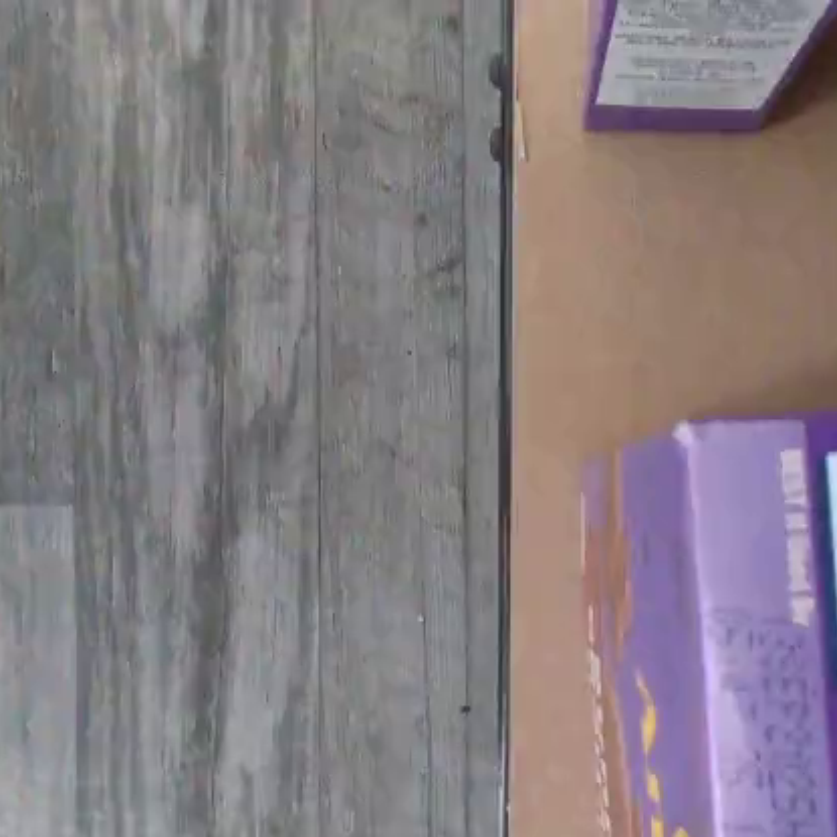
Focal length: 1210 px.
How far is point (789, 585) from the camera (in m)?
0.12
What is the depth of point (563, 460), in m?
0.33
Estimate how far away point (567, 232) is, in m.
0.33
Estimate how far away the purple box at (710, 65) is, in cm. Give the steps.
Physical size ≈ 4.6 cm
Endpoints: (591, 65), (797, 65)
Apparent size = 797 - 591 = 206 px
Distance = focal length × physical size / apparent size = 1210 × 4.6 / 206 = 27.0 cm
